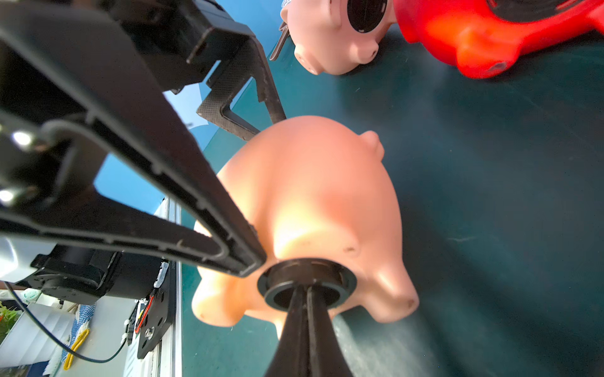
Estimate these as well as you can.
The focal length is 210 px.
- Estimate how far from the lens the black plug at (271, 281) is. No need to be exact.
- 3 inches
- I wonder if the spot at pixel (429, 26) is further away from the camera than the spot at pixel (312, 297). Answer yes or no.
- Yes
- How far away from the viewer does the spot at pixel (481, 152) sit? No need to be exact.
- 5 inches
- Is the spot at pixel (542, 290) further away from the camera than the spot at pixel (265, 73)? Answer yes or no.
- No
